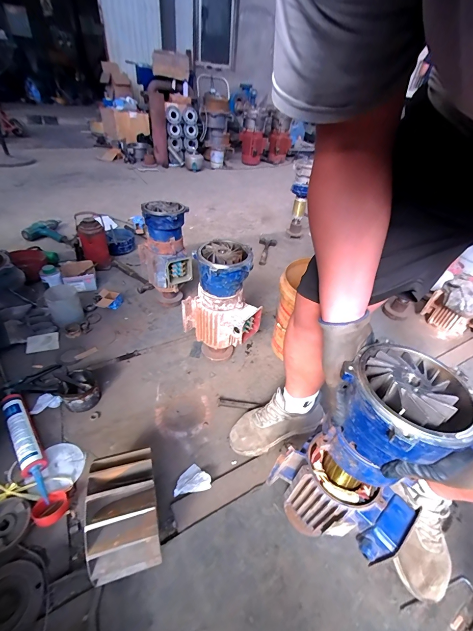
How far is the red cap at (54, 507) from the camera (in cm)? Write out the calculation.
Edges: (32, 520), (68, 497)
Real size ≈ 9.8 cm
Apparent size = sqrt((68 - 32)^2 + (520 - 497)^2) = 43 px
Focal length ≈ 280 px
Depth = focal length * real size / apparent size = 280 * 9.8 / 43 = 63.8 cm
